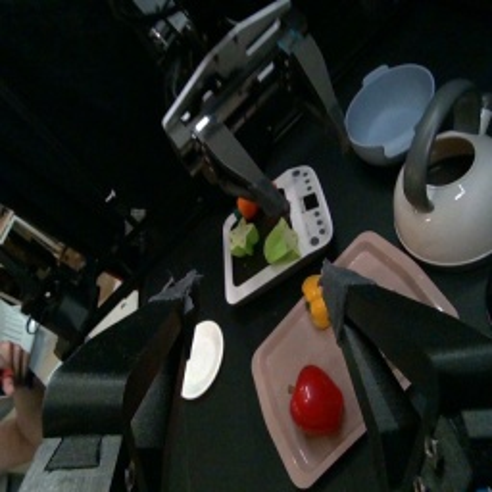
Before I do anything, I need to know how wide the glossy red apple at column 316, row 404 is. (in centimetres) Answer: around 5.5 cm
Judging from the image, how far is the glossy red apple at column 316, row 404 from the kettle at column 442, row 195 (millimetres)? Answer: around 213 mm
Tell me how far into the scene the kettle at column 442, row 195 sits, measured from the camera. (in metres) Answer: around 0.317 m
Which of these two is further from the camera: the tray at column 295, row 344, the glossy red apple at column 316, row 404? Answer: the tray
